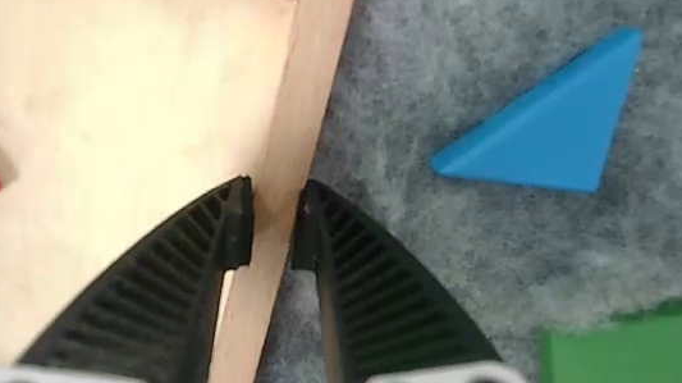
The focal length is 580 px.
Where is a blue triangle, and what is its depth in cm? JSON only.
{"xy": [549, 138], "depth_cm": 12.1}
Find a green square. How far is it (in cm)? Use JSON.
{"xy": [646, 365], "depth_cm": 13.3}
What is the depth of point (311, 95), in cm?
11.7
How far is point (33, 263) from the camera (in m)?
0.133
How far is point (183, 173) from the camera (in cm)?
12.8
